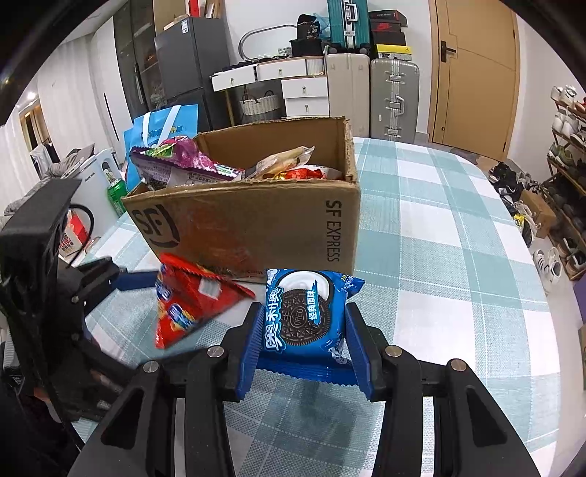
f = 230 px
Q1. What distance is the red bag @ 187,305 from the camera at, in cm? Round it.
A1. 16 centimetres.

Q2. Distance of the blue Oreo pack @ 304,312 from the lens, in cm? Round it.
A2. 11 centimetres.

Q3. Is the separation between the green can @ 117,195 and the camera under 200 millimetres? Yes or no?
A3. No.

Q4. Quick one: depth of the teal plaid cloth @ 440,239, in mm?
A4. 246 millimetres.

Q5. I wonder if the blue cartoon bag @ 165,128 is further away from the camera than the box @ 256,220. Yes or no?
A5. Yes.

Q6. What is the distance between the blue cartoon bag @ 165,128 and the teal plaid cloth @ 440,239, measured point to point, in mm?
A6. 752 millimetres.

